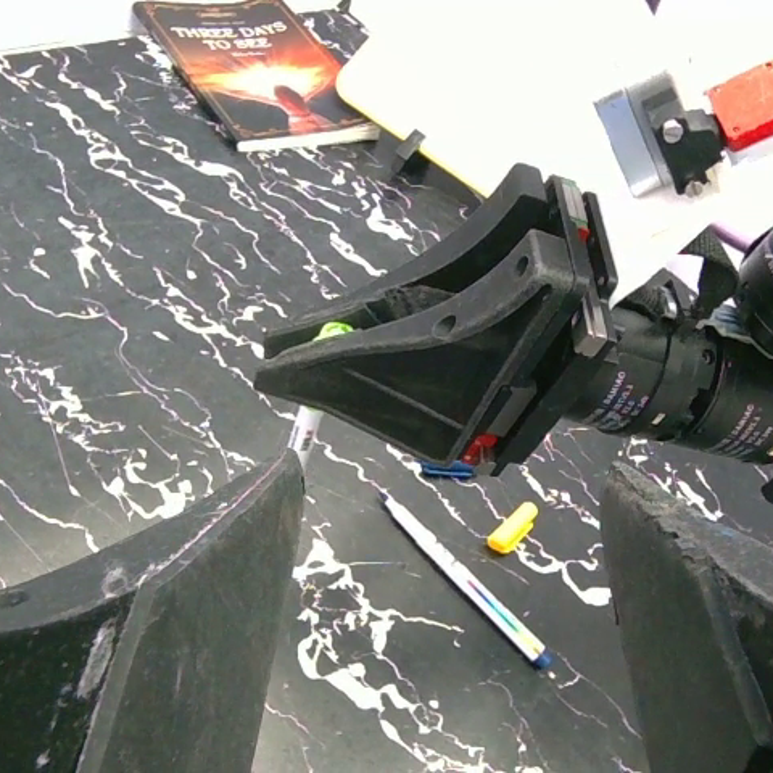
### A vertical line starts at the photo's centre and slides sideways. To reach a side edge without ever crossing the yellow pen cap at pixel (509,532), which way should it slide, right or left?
Left.

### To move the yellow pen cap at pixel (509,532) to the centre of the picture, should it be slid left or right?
Left.

